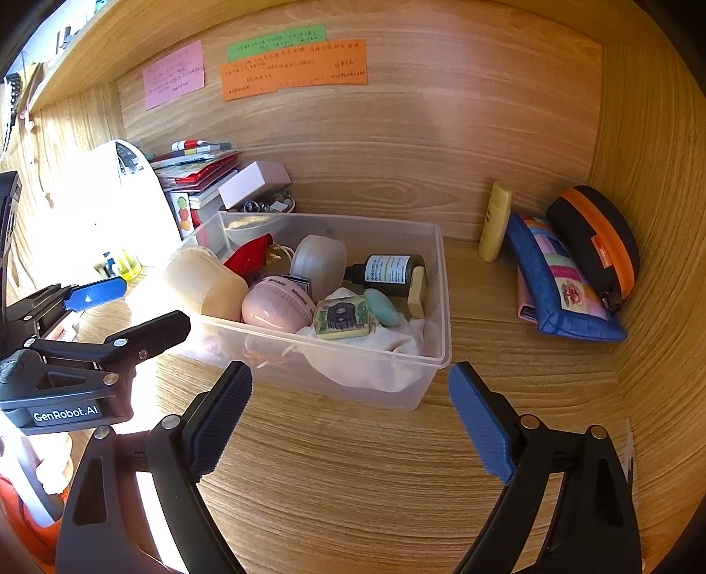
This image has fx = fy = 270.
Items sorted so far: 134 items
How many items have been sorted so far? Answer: 134 items
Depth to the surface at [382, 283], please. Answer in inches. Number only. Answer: 9.8
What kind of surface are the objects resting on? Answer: They are resting on a wooden desk or shelf surface with a visible grain.
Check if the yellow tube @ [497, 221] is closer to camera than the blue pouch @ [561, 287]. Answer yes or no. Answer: No
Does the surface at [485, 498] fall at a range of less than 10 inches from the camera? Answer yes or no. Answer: Yes
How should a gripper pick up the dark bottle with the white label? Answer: Grip it gently but firmly around its body and lift it slowly clear of the items around it.
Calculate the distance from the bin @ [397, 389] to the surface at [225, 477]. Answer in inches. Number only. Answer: 5.7
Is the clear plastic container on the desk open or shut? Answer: Open
